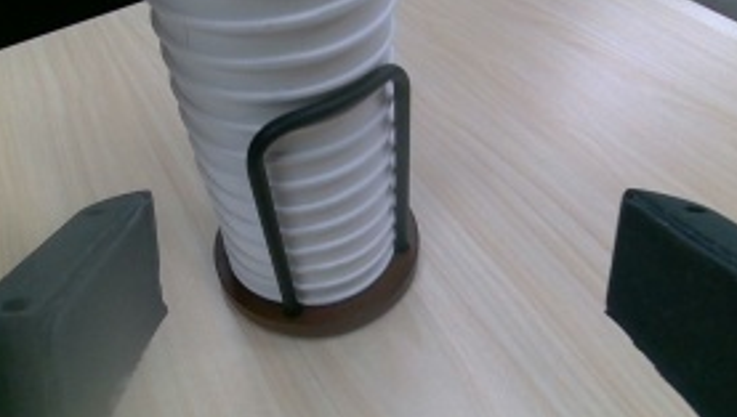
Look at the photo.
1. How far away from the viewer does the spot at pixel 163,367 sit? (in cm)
27.4
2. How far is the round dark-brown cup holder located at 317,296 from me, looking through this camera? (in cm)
27.0
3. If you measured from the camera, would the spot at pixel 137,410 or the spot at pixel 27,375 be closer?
spot at pixel 27,375
